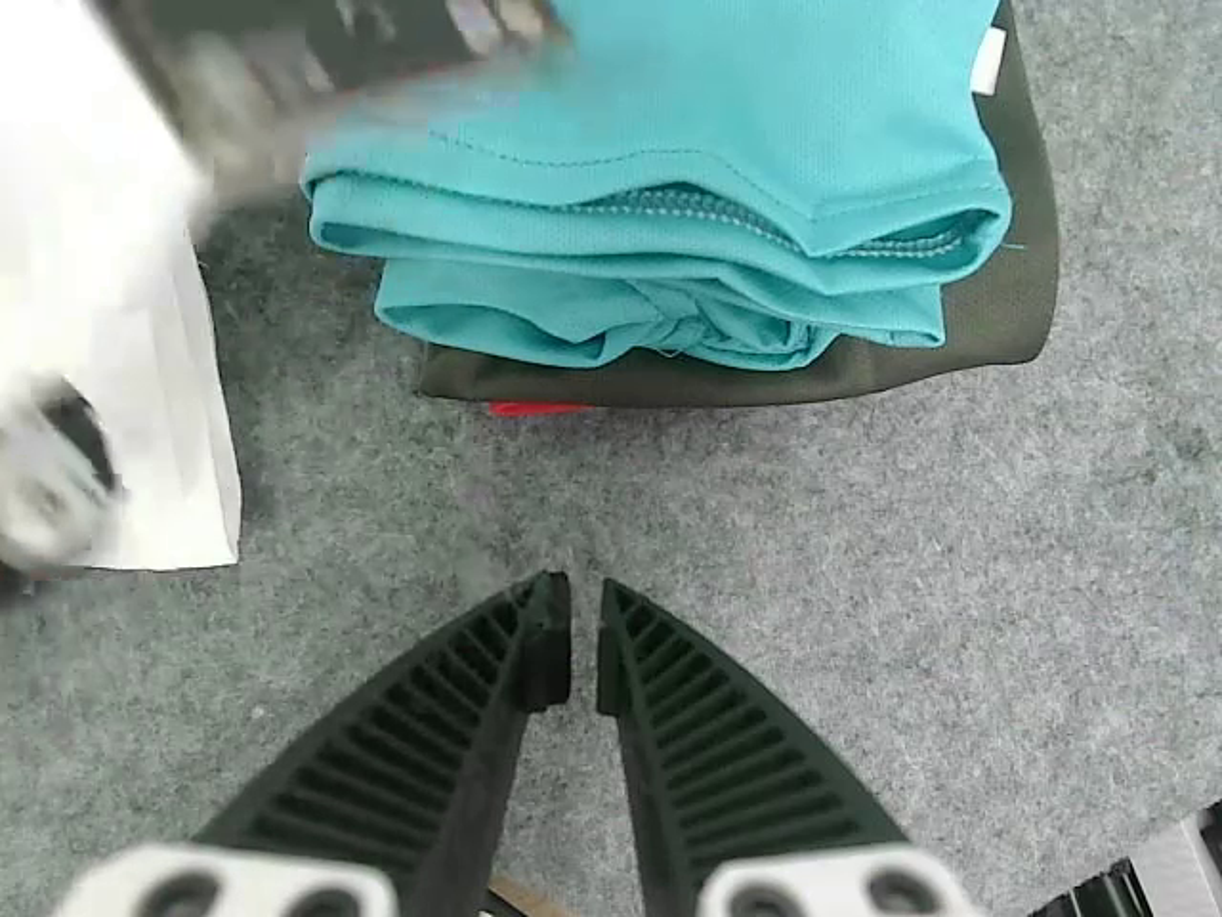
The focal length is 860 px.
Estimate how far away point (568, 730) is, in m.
0.225
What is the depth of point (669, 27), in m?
0.183
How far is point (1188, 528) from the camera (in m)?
0.271
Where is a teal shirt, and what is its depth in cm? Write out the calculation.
Position in the image: (739, 182)
Endpoints: (304, 185), (1003, 185)
Span in the image = 1003 - 304 = 699 px
Real span ~ 14.3 cm
Depth = focal length * real span / span in the image = 860 * 14.3 / 699 = 17.6 cm
